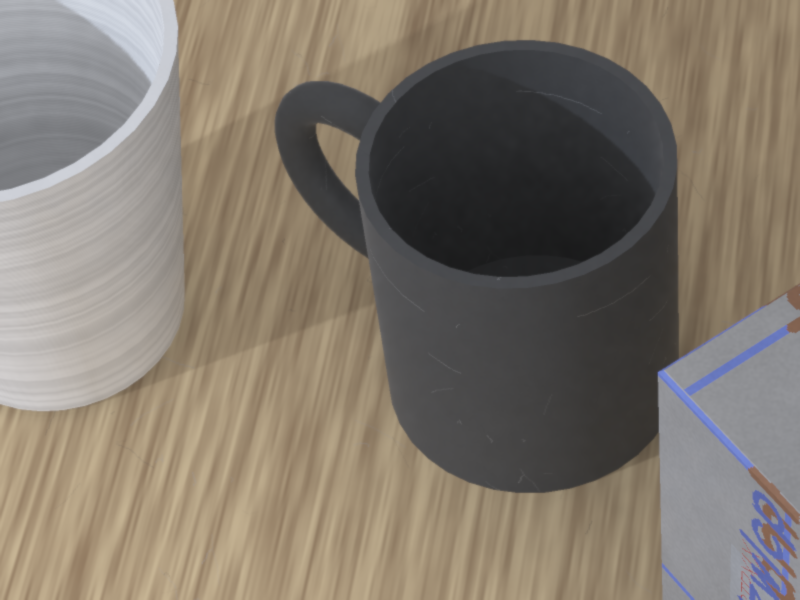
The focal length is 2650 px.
What's the depth to the mug at (x=509, y=205), in centimeters?
Answer:
roughly 63.8 cm
Does pixel (x=254, y=204) appear closer to the camera than pixel (x=160, y=109) in this picture? True or false?
Answer:
false
From where this photo was taken, how far away is pixel (x=449, y=362), in centimeters?
Answer:
roughly 58.3 cm
Please give distance of pixel (x=115, y=0) from the mug at (x=509, y=205). [centimeters]
Answer:
roughly 10.6 cm
How much distance separates the camera from pixel (x=56, y=113), in centimeters?
Answer:
roughly 65.1 cm
please estimate depth for pixel (x=115, y=0)
[centimeters]
Answer:
roughly 61.4 cm
Please report the distance between the lens and pixel (x=151, y=299). [centimeters]
Answer:
roughly 62.4 cm
distance from camera to pixel (x=473, y=347), in centimeters?
Answer:
roughly 57.4 cm
